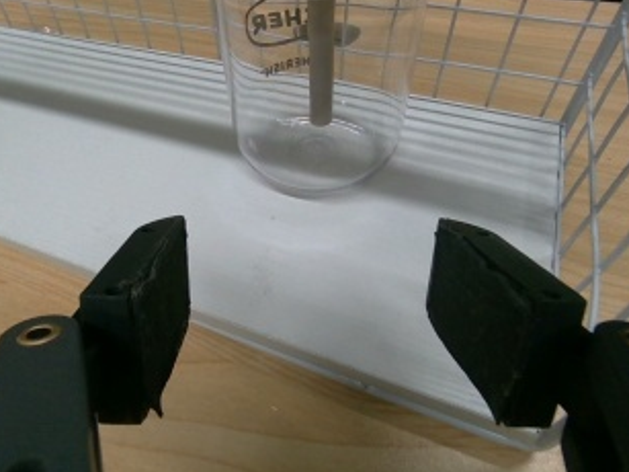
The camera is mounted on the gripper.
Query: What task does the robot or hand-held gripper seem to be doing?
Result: Reaching toward a clear container
Query: What distance separates the white ribbed shelf at (95, 144) from the camera? Use a full sentence.
Result: The range from the camera to the white ribbed shelf at (95, 144) is 21.4 centimeters.
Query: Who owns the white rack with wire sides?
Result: Can't tell from the photo
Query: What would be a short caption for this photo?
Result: Open gripper facing a transparent container on a white rack
